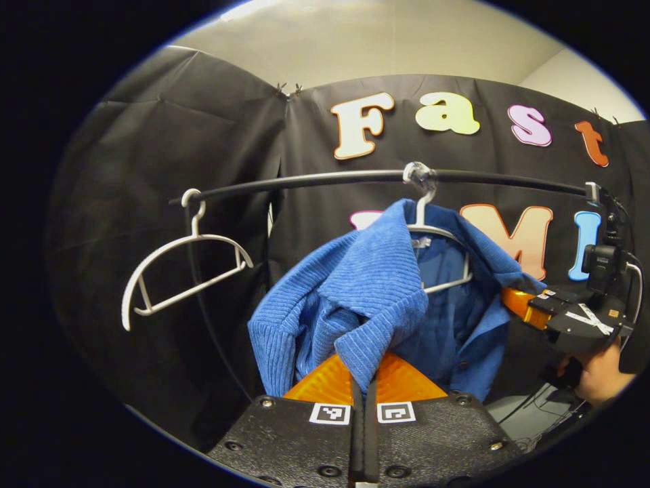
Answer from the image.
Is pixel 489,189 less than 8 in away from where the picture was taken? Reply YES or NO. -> NO
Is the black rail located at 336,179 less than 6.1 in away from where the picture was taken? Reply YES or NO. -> NO
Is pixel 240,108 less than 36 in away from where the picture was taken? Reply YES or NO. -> YES
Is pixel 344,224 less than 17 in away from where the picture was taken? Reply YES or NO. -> NO
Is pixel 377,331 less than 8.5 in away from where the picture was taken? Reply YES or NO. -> YES
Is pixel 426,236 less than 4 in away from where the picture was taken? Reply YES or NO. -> NO
